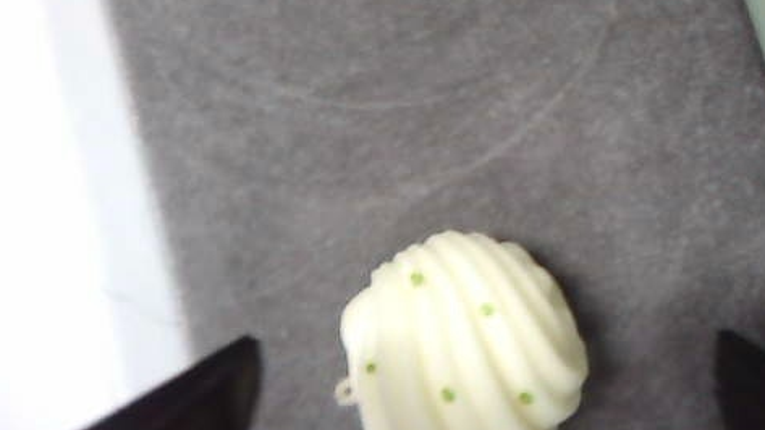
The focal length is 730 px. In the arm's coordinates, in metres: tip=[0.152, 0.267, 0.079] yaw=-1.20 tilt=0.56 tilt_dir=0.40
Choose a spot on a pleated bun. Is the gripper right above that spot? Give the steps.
Pleated bun: pixel (466, 367)
Spot straight below the gripper: (493, 351)
Gap right in the picture: about -0.006 m
Gap up in the picture: about -0.003 m
Picture right, in the arm's axes = (cos(yaw), sin(yaw)) = (cos(-1.20), sin(-1.20)) = (0.362, -0.932)
Picture up, in the arm's axes = (-sin(yaw), cos(yaw)) = (0.932, 0.362)
Move = gap right * picture right + gap up * picture up = -0.006 * (0.362, -0.932) + (-0.003) * (0.932, 0.362) = (-0.005, 0.005) m
Target = tip + move = (0.152, 0.267) + (-0.005, 0.005) = (0.147, 0.272) m
Length of the move = sqrt((-0.005)^2 + 0.005^2) = 0.007 m
Lined up (within 0.02 m)? 0.007 < 0.02, so yes
